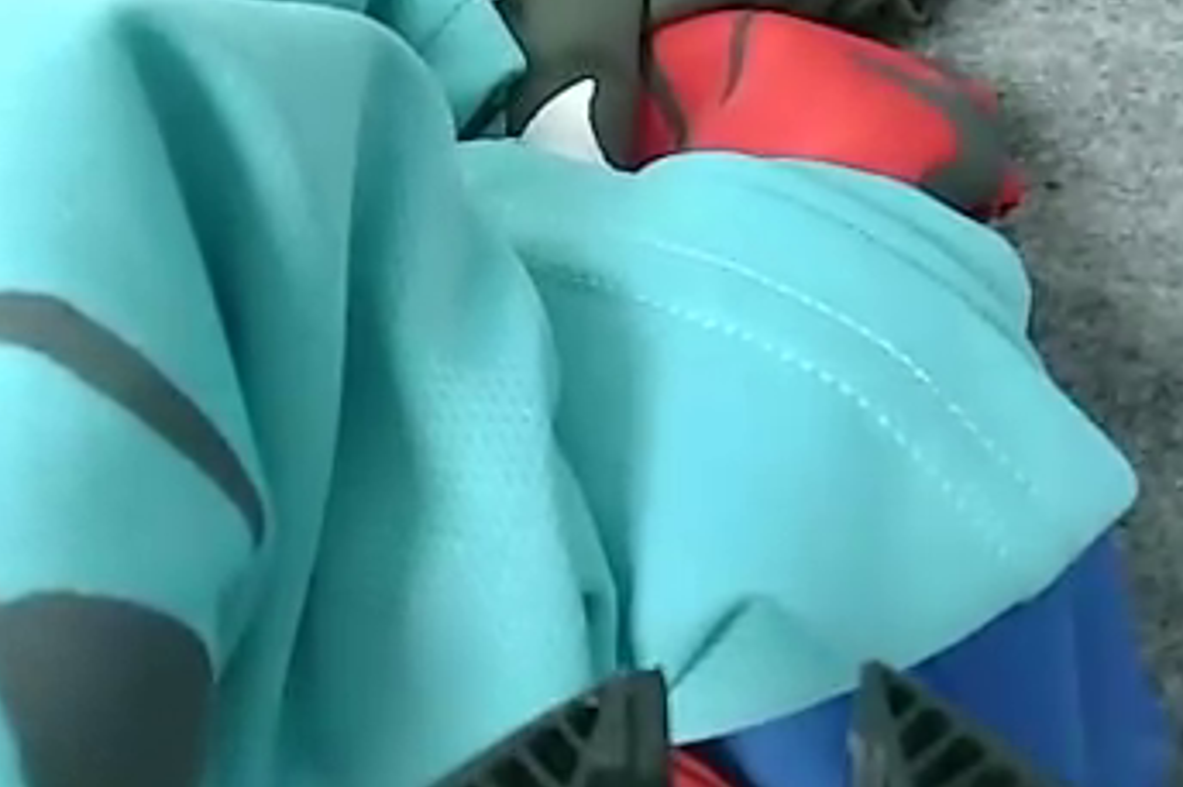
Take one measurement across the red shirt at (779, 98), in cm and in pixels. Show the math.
Physical size ≈ 4.7 cm
Endpoints: (658, 78), (1001, 135)
Size in the image = sqrt((1001 - 658)^2 + (135 - 78)^2) = 348 px
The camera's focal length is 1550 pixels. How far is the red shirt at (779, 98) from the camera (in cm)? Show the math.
Depth = focal length * physical size / size in the image = 1550 * 4.7 / 348 = 20.9 cm
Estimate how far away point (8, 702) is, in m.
0.10
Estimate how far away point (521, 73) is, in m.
0.20
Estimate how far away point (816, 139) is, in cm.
19.2
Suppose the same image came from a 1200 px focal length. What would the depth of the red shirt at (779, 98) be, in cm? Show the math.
Depth = focal length * physical size / size in the image = 1200 * 4.7 / 348 = 16.2 cm
